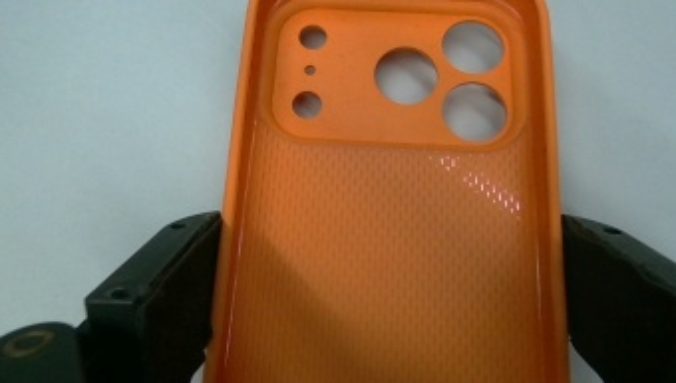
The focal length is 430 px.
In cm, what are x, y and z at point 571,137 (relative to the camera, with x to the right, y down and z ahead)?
(6.2, -1.4, 11.4)

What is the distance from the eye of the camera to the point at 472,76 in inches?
3.89

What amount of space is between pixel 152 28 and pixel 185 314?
3.66 inches

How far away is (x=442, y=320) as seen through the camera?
3.29 inches

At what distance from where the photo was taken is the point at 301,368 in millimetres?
82

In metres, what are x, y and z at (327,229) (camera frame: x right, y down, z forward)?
(-0.002, 0.008, 0.090)

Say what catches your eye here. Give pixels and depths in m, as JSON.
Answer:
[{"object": "orange phone case", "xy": [390, 195], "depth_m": 0.092}]

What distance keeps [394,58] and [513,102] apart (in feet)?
0.10

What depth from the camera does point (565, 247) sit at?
8.3 centimetres

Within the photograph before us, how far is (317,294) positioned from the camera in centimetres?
8.6

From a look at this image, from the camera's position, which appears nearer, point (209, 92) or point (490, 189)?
point (490, 189)

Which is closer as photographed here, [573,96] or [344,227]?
[344,227]

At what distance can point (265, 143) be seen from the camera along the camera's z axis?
95mm

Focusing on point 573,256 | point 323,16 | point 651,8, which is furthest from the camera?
point 651,8

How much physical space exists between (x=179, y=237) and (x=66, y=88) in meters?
0.08

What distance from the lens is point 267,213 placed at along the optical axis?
0.297 ft

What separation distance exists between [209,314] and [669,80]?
133 millimetres

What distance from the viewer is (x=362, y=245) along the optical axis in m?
0.09
